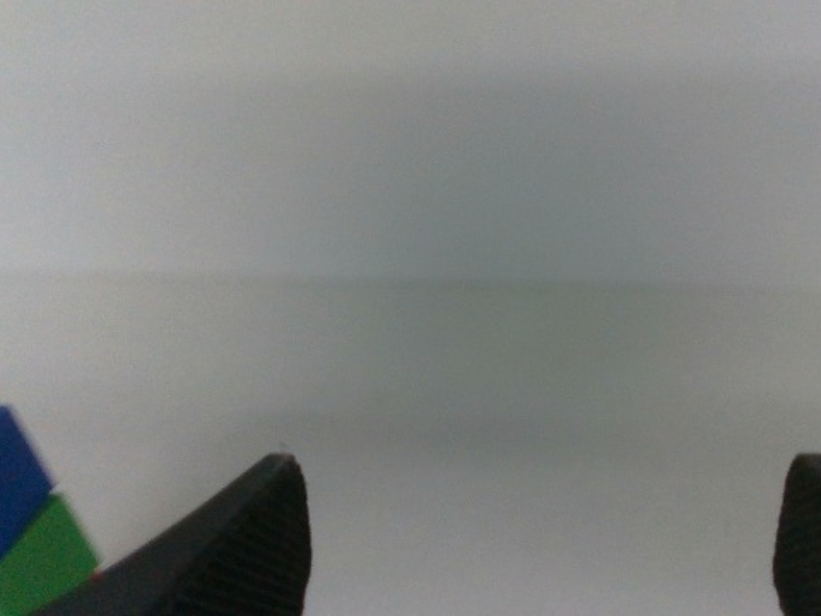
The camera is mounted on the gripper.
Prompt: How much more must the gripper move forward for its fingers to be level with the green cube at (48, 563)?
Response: Close to 18.5 cm.

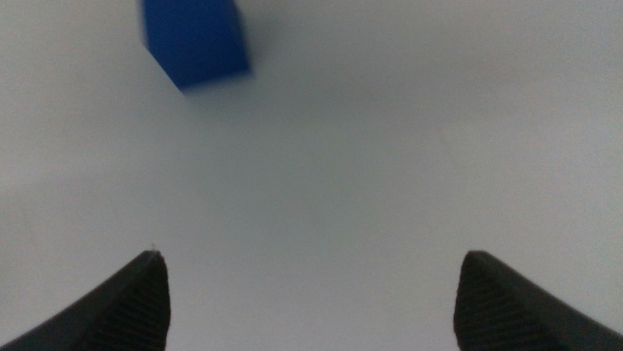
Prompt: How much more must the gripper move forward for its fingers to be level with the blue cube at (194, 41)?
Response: Close to 17.3 cm.

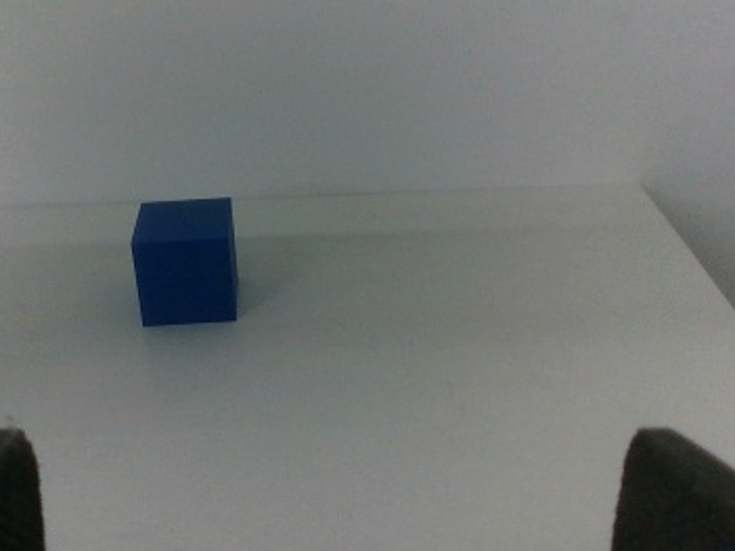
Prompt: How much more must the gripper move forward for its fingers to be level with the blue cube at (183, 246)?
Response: Close to 35.3 cm.

